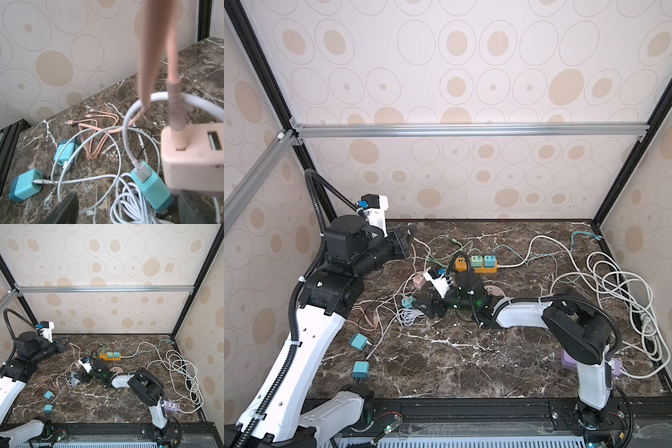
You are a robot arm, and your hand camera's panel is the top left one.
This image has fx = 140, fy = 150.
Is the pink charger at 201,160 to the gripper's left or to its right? right
